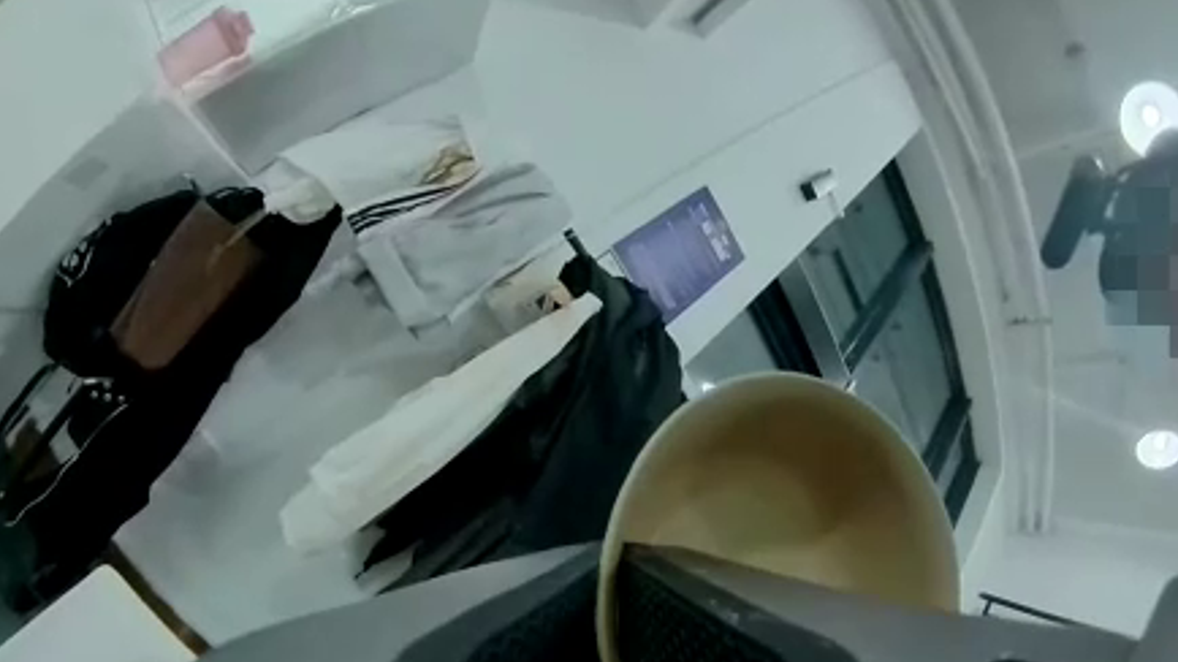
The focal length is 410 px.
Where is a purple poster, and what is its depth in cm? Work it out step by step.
Location: (679, 250)
Opposite edges: (659, 218), (707, 290)
Size in pixels = sqrt((707 - 659)**2 + (290 - 218)**2) = 87 px
True size ~ 28.2 cm
Distance from the camera = focal length * true size / size in pixels = 410 * 28.2 / 87 = 132.9 cm
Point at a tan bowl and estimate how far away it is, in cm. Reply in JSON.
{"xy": [780, 473], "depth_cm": 13.4}
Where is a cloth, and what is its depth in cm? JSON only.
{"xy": [430, 424], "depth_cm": 58.7}
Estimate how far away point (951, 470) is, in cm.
327.0
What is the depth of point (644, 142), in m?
1.24
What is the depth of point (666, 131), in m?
1.28
